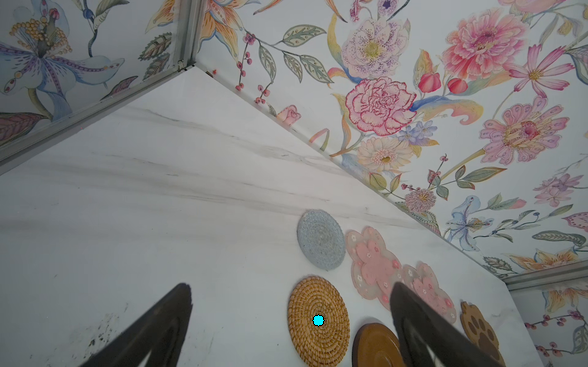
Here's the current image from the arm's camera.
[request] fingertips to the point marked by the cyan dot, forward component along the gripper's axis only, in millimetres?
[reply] around 117 mm
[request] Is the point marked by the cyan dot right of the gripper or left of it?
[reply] right
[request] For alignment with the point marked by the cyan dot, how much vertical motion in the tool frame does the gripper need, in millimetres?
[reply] 216 mm down
